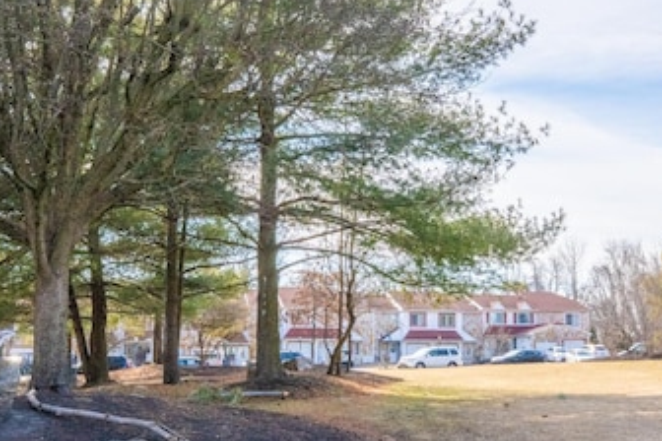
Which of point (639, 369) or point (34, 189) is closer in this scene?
point (34, 189)

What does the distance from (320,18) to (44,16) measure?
2794 millimetres

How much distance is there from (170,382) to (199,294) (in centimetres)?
362

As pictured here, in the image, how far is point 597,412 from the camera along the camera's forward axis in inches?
514

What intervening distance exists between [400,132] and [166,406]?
536 cm

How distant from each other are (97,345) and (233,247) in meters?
4.33

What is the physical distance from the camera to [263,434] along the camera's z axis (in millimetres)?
8219

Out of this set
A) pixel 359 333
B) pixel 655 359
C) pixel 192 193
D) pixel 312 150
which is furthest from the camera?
pixel 359 333

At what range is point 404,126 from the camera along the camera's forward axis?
12037 mm

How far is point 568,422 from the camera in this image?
457 inches

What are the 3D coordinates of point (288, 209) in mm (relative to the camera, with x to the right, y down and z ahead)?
(-704, -184, 13668)

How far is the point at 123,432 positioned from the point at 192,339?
42.5 meters

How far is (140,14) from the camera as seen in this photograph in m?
9.54

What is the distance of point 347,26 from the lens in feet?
29.8

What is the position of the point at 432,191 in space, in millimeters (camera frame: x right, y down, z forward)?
(1611, -452, 12674)

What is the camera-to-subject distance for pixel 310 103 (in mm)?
11864

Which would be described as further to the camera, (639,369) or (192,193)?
(639,369)

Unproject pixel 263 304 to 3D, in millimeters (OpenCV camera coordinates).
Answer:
(-1272, 1582, 15332)

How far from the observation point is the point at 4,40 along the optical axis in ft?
24.9

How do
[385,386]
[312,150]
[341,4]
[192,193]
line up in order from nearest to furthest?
[341,4] → [192,193] → [312,150] → [385,386]

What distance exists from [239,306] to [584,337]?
125 feet

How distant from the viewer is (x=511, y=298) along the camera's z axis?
218 ft
